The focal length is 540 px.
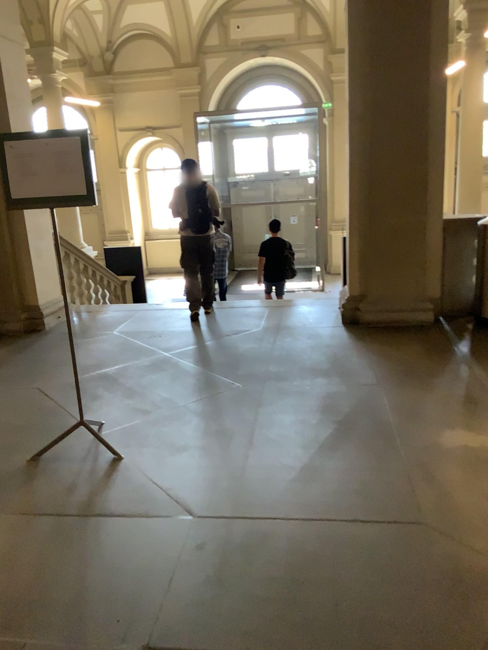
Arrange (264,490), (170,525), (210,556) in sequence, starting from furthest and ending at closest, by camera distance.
1. (264,490)
2. (170,525)
3. (210,556)

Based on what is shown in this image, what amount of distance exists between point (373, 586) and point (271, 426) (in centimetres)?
143

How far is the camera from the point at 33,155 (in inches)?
114

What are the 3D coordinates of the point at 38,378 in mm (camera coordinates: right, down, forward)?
(-1672, 494, 4387)

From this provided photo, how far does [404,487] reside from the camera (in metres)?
2.62

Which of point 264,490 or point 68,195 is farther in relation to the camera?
point 68,195

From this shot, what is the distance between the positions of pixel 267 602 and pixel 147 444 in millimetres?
1455

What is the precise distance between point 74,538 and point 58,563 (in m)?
0.17

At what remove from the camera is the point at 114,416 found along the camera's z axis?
11.9 feet

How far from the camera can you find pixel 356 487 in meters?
2.63

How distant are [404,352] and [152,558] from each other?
10.0ft

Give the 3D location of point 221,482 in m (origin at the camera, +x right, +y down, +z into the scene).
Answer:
(-0.11, 0.84, 2.75)

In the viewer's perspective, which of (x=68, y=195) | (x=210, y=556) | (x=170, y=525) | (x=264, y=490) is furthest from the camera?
(x=68, y=195)

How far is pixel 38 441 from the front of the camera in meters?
3.34

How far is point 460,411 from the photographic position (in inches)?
135

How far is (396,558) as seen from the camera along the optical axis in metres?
2.13

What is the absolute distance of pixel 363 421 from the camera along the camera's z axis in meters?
3.34

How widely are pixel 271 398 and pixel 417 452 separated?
1.13 meters

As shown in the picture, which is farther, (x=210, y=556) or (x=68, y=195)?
(x=68, y=195)

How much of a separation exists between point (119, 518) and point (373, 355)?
274 cm

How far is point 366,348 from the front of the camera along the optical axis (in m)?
4.79

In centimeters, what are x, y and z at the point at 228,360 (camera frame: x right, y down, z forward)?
(-12, 37, 464)
